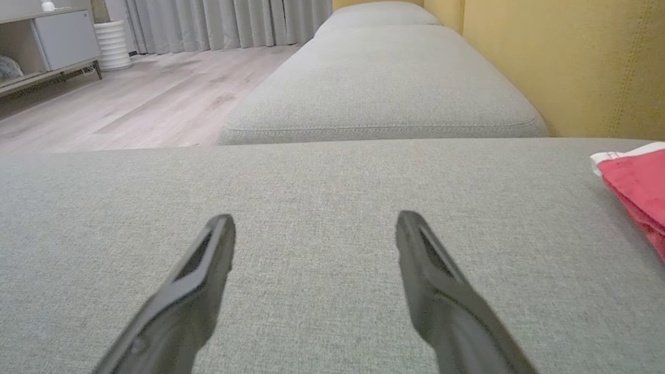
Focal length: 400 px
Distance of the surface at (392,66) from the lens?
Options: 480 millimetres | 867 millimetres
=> 867 millimetres
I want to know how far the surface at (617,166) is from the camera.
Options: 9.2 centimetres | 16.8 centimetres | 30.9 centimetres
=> 30.9 centimetres
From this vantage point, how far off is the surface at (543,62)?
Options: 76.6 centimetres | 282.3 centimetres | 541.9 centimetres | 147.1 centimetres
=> 76.6 centimetres
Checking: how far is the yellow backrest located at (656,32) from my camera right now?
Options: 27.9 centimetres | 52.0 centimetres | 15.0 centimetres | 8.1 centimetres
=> 52.0 centimetres
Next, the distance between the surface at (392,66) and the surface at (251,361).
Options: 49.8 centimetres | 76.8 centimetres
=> 76.8 centimetres
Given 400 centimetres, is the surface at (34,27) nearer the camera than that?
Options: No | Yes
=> Yes
